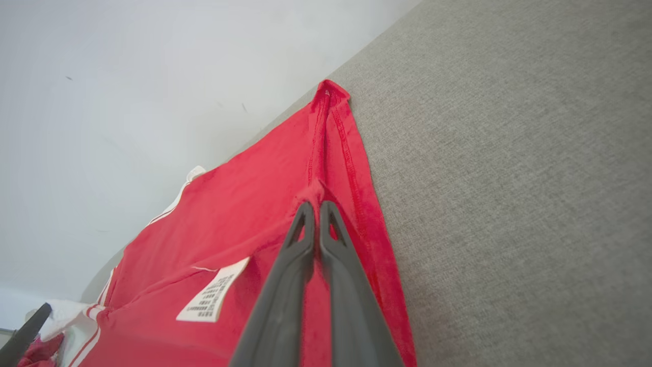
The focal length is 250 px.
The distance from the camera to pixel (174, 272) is 10 inches.
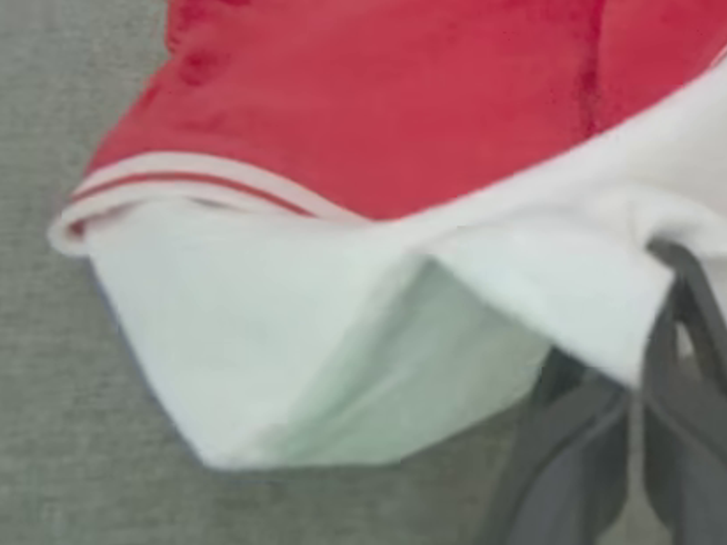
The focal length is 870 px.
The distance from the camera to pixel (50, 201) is 7 inches.
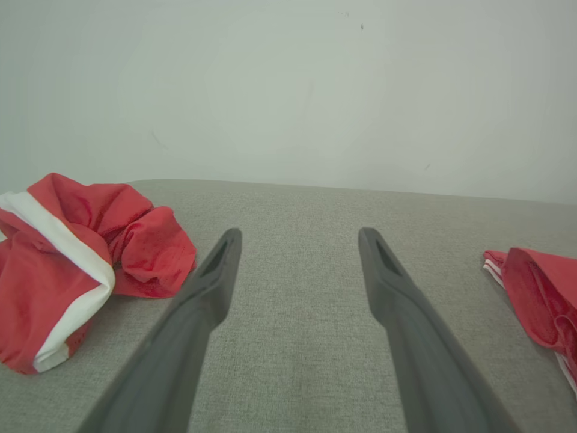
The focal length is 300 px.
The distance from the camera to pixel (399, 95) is 22 inches.
